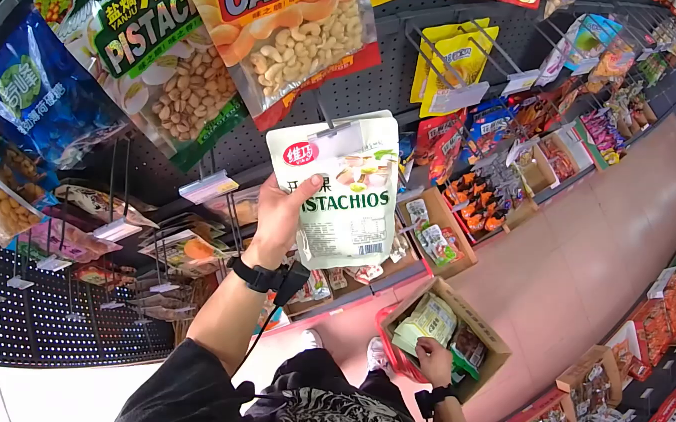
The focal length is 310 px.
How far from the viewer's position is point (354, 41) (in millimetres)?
307

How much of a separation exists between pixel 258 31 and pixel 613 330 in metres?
2.354

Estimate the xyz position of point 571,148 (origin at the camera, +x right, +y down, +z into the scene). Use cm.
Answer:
(139.5, -34.7, 141.7)

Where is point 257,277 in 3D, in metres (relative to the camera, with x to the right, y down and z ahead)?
(-0.105, 0.088, 0.388)

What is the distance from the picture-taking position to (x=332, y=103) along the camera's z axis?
602mm

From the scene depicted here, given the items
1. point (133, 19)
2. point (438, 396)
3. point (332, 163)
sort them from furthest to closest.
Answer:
point (438, 396), point (332, 163), point (133, 19)

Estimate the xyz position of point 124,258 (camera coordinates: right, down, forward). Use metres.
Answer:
(-0.667, 0.161, 0.784)

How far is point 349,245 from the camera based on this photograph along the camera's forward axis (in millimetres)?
437

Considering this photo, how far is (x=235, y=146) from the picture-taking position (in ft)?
1.999

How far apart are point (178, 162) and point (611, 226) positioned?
2400 mm

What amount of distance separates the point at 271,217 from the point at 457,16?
17.62 inches

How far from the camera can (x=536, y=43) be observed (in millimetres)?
572

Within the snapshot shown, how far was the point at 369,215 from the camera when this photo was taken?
0.407 meters

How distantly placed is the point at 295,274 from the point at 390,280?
935 mm

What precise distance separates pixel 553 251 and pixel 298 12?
1.945 m

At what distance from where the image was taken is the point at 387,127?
0.344m

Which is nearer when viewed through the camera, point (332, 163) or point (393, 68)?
point (332, 163)

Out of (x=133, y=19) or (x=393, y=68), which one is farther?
(x=393, y=68)

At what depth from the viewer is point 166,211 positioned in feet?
2.157

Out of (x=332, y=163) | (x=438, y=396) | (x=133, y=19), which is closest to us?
(x=133, y=19)

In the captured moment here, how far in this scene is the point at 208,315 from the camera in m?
0.384

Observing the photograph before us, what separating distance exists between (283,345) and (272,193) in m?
1.166
